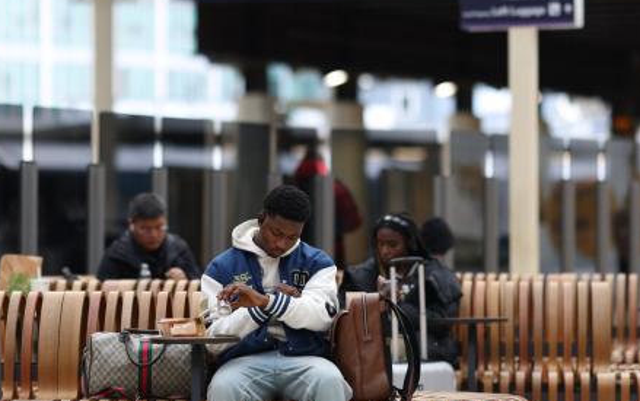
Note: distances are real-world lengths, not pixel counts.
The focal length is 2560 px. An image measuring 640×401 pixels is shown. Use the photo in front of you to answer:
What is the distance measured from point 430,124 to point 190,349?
116 feet

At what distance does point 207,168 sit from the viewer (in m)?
22.8

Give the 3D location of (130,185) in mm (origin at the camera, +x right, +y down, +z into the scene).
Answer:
(-1620, -124, 21835)

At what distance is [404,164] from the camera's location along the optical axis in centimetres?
2510

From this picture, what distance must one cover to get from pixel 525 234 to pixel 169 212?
13.9ft

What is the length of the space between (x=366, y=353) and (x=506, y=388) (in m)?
3.36

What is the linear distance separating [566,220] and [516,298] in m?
12.1

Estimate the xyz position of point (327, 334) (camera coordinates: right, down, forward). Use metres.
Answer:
(0.03, 0.59, 11.32)

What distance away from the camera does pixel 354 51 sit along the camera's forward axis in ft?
129

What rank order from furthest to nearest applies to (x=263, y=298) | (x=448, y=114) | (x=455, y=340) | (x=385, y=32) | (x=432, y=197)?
(x=448, y=114) > (x=385, y=32) > (x=432, y=197) > (x=455, y=340) > (x=263, y=298)

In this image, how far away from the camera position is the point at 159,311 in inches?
470

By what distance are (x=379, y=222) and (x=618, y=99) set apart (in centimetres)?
3341

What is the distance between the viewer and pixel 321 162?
24.2 metres

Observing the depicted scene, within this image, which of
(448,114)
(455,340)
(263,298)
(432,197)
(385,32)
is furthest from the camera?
(448,114)

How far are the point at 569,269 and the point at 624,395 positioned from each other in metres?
12.6

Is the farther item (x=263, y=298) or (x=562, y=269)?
(x=562, y=269)

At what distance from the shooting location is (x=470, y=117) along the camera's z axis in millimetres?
46844

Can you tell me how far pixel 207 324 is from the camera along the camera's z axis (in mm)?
11156

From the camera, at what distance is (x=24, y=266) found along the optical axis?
1580cm

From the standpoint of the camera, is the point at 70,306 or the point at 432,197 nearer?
the point at 70,306

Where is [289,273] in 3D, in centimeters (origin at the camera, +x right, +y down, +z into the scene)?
(-13, 32, 1116)

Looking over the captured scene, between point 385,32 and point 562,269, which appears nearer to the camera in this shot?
point 562,269

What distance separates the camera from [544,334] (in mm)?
14687
